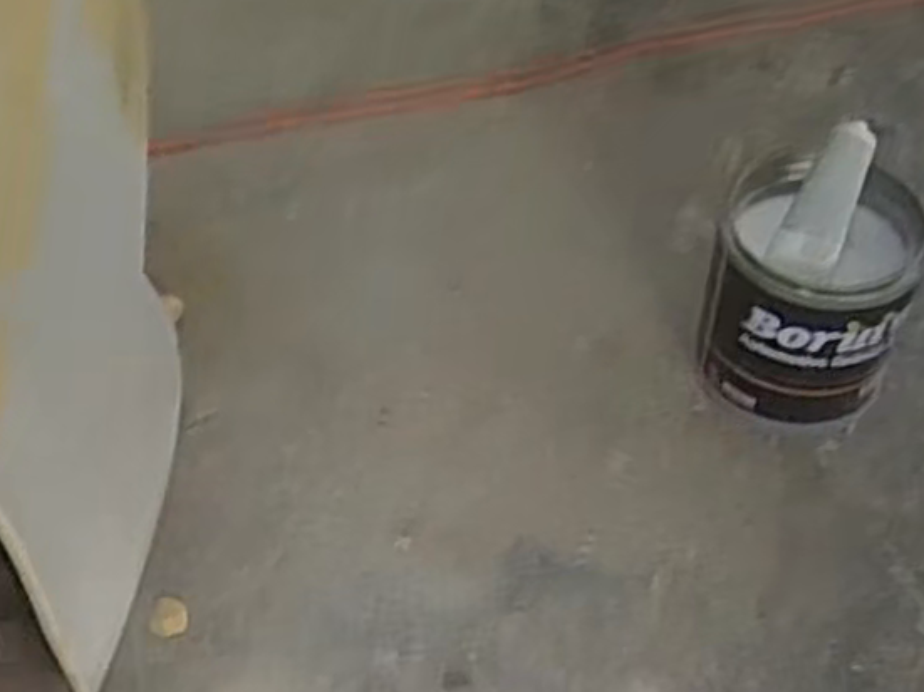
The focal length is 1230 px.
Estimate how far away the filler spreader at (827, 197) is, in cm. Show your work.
Edges: (867, 122), (787, 271)
Actual span ≈ 12.3 cm
Span in pixels = √((867 - 787)² + (271 - 122)²) = 169 px
Distance = focal length · actual span / span in pixels = 1230 · 12.3 / 169 = 89.5 cm
